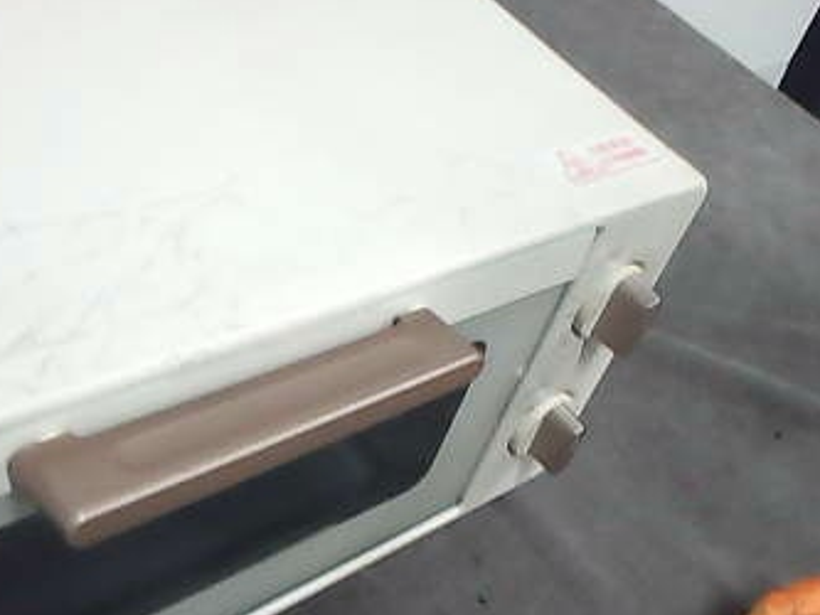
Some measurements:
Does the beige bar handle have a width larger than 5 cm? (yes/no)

no

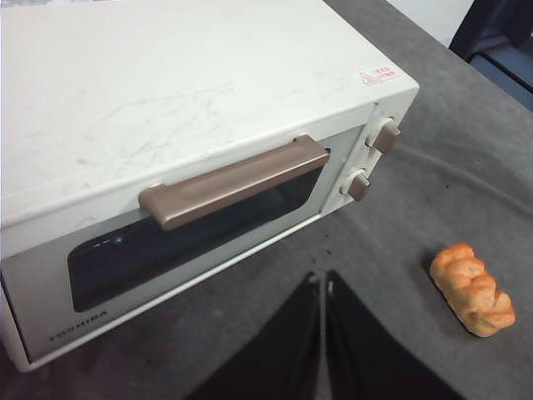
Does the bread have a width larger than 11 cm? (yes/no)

no

